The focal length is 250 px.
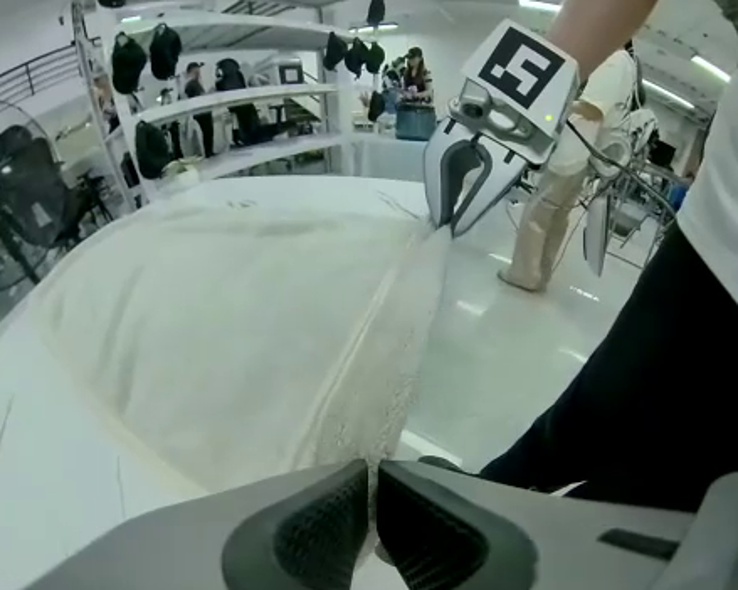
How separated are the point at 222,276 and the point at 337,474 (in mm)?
215

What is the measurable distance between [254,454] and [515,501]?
0.115 metres

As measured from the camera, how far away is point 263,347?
158 mm

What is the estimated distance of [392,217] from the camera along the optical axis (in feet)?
1.027

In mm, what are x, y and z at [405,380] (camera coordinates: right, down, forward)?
(21, 48, 135)

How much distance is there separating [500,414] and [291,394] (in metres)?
1.044

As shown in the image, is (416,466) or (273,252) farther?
(273,252)

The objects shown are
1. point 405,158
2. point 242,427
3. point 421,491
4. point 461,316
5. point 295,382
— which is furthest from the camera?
point 405,158

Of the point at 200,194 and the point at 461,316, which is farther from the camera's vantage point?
the point at 461,316

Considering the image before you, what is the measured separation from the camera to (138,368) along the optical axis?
144 mm

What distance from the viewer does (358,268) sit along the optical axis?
0.741 feet

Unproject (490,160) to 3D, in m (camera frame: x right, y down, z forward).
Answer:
(0.116, -0.135, 0.227)

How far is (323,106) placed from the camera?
235.4 cm

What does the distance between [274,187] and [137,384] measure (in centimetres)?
41.8

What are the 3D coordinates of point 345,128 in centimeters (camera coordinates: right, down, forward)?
(-24.1, -175.1, 248.4)

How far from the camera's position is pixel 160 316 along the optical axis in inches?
7.43

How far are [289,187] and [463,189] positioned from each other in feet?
1.017

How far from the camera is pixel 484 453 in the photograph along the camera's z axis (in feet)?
2.543

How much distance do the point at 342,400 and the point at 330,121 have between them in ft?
9.780

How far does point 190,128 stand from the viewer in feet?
8.360

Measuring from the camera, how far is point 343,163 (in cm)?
265.4

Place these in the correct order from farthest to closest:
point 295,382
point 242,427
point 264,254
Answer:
point 264,254 → point 295,382 → point 242,427
